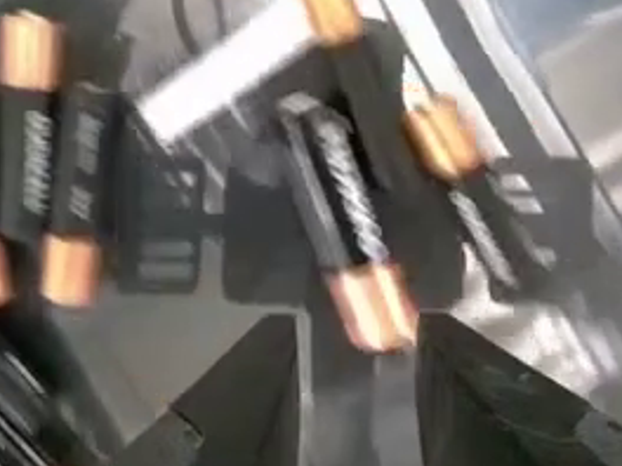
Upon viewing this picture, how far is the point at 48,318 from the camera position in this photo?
0.163m

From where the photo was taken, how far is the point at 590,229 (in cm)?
15.6

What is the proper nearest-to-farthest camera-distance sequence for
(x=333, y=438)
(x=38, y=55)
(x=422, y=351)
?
(x=422, y=351) < (x=38, y=55) < (x=333, y=438)

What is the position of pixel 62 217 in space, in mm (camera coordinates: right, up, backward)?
(-50, 3, -151)

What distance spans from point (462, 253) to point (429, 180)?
0.056ft

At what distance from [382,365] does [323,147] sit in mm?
48

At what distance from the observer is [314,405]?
0.538 ft

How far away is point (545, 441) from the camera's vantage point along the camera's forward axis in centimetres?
6.9

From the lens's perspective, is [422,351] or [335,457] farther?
[335,457]

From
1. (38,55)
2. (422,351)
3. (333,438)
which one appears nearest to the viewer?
(422,351)

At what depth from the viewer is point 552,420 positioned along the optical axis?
0.074 m

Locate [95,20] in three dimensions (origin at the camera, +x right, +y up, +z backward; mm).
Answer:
(-44, 43, -153)

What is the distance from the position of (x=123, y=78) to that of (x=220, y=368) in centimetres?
8.7

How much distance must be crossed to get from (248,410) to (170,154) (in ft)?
0.293

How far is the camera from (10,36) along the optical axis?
143mm

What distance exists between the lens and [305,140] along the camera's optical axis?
0.148m

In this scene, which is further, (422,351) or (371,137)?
(371,137)

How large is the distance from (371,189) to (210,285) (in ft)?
0.128

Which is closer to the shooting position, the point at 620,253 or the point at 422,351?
the point at 422,351

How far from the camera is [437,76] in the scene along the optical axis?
15.2 centimetres

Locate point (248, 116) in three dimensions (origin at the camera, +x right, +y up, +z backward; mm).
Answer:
(-13, 24, -154)

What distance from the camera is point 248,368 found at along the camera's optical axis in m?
0.086

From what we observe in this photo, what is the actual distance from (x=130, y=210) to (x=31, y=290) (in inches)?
1.12
